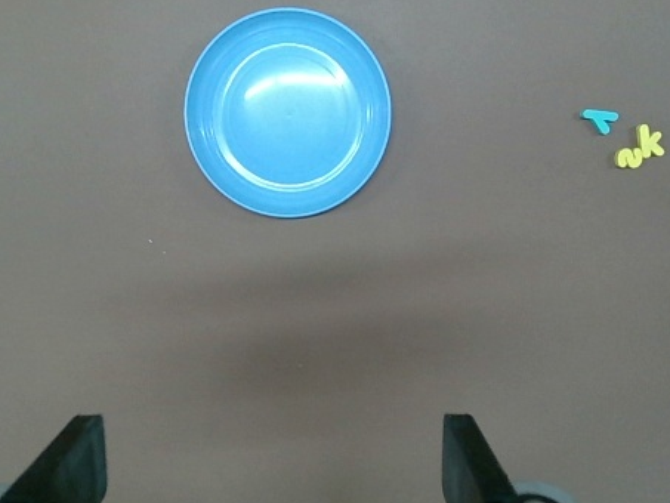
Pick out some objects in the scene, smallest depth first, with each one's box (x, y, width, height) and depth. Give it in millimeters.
blue plate: [185, 7, 205, 210], 562 mm
yellow letter: [637, 124, 27, 36], 565 mm
yellow letter: [615, 148, 28, 21], 567 mm

